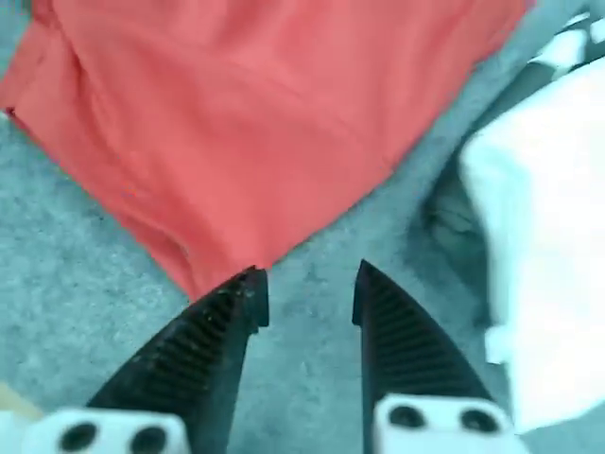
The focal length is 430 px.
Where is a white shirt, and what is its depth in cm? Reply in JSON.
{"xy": [548, 228], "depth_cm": 18.0}
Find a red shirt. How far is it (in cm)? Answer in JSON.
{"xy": [247, 124], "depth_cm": 17.9}
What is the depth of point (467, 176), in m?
0.184
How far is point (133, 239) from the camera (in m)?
0.173
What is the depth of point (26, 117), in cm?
15.3
